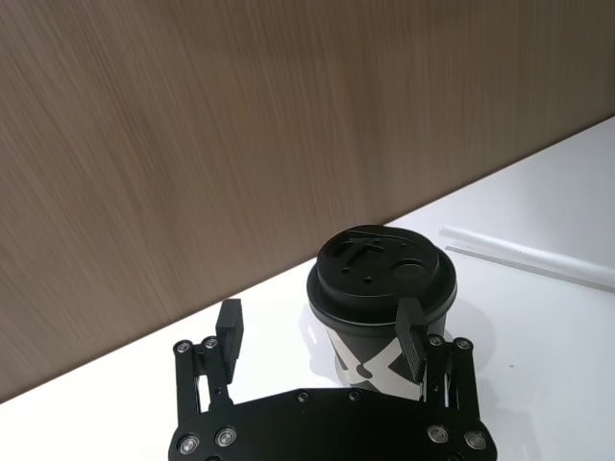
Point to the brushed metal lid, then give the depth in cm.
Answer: Brushed metal lid not visible
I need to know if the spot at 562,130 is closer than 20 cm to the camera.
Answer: No
